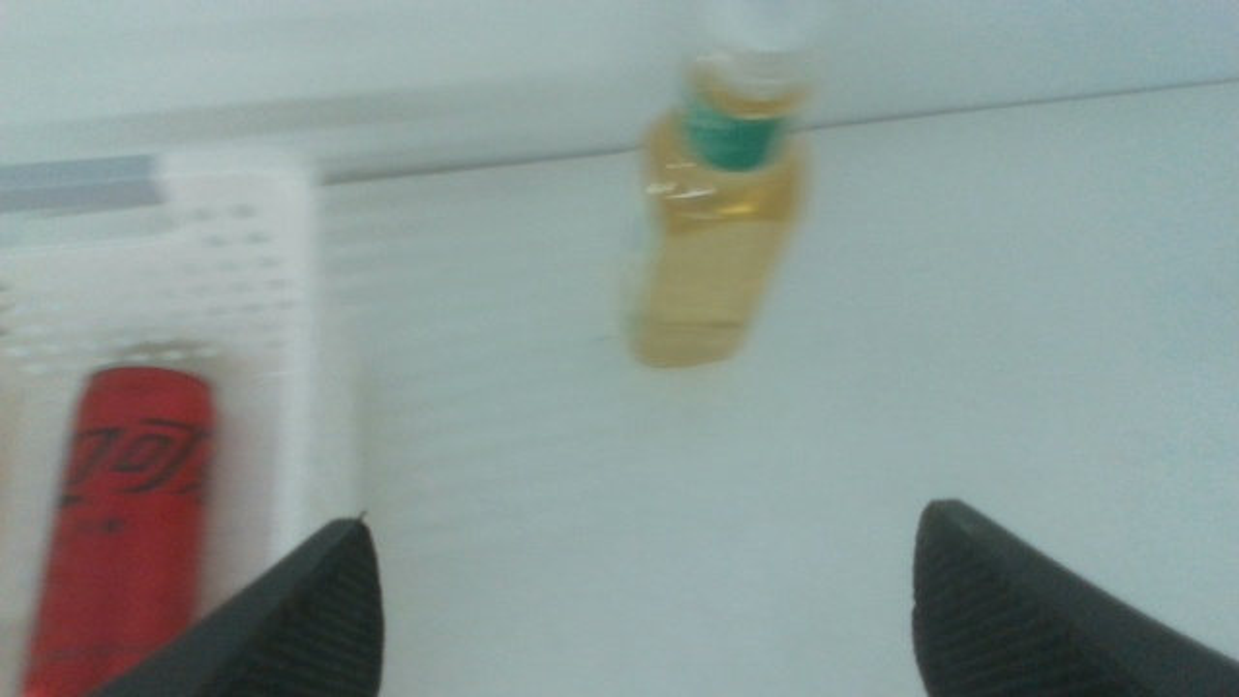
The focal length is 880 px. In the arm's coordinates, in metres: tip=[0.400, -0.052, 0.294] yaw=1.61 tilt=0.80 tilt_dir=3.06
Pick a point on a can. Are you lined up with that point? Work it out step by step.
Can: at (132, 514)
Going straight down, the gripper lands: below the picture
Offset right in the picture ≈ -0.164 m
Offset up in the picture ≈ 0.065 m
Picture right, in the arm's axes = (cos(yaw), sin(yaw)) = (cos(1.61), sin(1.61)) = (-0.039, 0.999)
Picture up, in the arm's axes = (-sin(yaw), cos(yaw)) = (-0.999, -0.039)
Move = offset right × picture right + offset up × picture up = -0.164 × (-0.039, 0.999) + 0.065 × (-0.999, -0.039) = (-0.059, -0.166) m
Target = tip + move = (0.400, -0.052) + (-0.059, -0.166) = (0.341, -0.218) m
Distance to move = √((-0.059)² + (-0.166)²) = 0.176 m
Lined up (within 0.02 m)? 0.176 ≥ 0.02, so no
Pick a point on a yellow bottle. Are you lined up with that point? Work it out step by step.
Yellow bottle: at (707, 252)
Going straight down, the gripper lands: below the picture
Offset right in the picture ≈ 0.051 m
Offset up in the picture ≈ 0.153 m
Picture right, in the arm's axes = (cos(yaw), sin(yaw)) = (cos(1.61), sin(1.61)) = (-0.039, 0.999)
Picture up, in the arm's axes = (-sin(yaw), cos(yaw)) = (-0.999, -0.039)
Move = offset right × picture right + offset up × picture up = 0.051 × (-0.039, 0.999) + 0.153 × (-0.999, -0.039) = (-0.155, 0.045) m
Target = tip + move = (0.400, -0.052) + (-0.155, 0.045) = (0.245, -0.007) m
Distance to move = √((-0.155)² + 0.045²) = 0.161 m
Lined up (within 0.02 m)? 0.161 ≥ 0.02, so no
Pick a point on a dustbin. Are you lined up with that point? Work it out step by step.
Dustbin: at (291, 252)
Going straight down, the gripper lands: below the picture
Offset right in the picture ≈ -0.110 m
Offset up in the picture ≈ 0.158 m
Picture right, in the arm's axes = (cos(yaw), sin(yaw)) = (cos(1.61), sin(1.61)) = (-0.039, 0.999)
Picture up, in the arm's axes = (-sin(yaw), cos(yaw)) = (-0.999, -0.039)
Move = offset right × picture right + offset up × picture up = -0.110 × (-0.039, 0.999) + 0.158 × (-0.999, -0.039) = (-0.154, -0.116) m
Target = tip + move = (0.400, -0.052) + (-0.154, -0.116) = (0.246, -0.168) m
Distance to move = √((-0.154)² + (-0.116)²) = 0.193 m
Lined up (within 0.02 m)? 0.193 ≥ 0.02, so no
